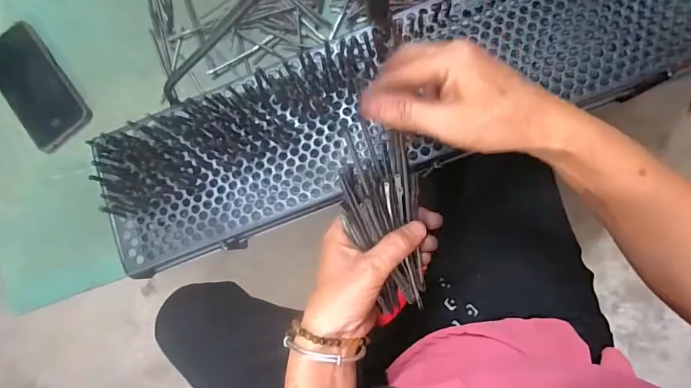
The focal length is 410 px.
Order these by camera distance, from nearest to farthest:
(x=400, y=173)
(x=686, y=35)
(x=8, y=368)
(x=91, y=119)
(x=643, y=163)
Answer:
1. (x=643, y=163)
2. (x=400, y=173)
3. (x=686, y=35)
4. (x=91, y=119)
5. (x=8, y=368)

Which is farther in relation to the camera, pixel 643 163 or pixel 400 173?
pixel 400 173

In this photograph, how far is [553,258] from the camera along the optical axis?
489 millimetres

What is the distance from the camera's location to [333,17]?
0.469 m

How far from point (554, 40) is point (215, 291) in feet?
1.833

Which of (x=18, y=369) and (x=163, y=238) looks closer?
(x=163, y=238)

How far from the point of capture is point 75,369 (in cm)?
111.4

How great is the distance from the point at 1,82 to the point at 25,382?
1.040m

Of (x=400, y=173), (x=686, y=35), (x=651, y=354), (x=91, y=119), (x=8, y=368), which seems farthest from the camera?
(x=8, y=368)

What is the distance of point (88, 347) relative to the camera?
43.77 inches

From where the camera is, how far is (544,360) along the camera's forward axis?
1.197 ft

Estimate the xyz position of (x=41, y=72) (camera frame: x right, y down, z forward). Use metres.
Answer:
(-0.376, -0.150, 0.496)

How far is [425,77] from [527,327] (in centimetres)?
29.0

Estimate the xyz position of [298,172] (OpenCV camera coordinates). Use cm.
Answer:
(-4.3, -2.0, 37.3)

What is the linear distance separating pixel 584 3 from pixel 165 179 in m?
0.414

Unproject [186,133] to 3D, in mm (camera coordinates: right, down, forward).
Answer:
(-150, -57, 380)

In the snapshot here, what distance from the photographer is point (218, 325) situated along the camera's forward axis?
63.2cm

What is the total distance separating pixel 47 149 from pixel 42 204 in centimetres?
6.7

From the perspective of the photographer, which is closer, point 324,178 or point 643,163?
point 643,163

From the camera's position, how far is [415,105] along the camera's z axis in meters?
0.265

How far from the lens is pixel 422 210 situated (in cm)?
32.5

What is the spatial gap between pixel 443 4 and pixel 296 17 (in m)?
0.181

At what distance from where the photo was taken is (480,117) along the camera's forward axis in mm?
256
